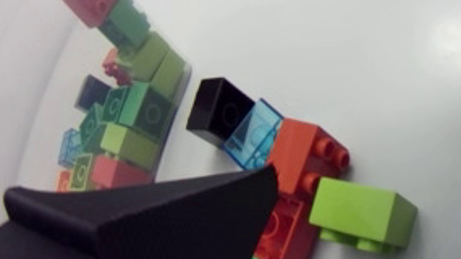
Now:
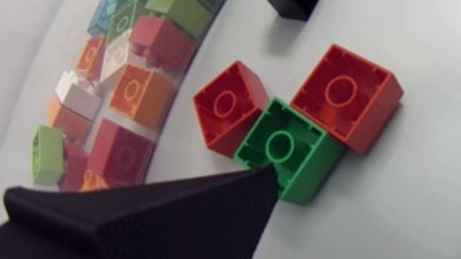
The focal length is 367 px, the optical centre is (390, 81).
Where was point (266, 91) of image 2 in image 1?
hidden
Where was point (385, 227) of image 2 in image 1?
out of view
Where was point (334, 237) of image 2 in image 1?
out of view
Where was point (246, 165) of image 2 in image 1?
out of view
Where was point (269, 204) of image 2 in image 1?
on the gripper
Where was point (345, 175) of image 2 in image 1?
out of view
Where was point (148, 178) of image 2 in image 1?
out of view
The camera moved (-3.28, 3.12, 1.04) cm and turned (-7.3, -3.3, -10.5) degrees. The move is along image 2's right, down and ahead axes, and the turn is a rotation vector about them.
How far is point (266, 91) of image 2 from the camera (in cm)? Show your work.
Same point in image 1: hidden, so can't triangulate
Depth by eye ~ 18.0 cm
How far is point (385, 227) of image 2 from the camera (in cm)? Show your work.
Same point in image 1: out of view, so can't triangulate
Depth by eye ~ 13.5 cm
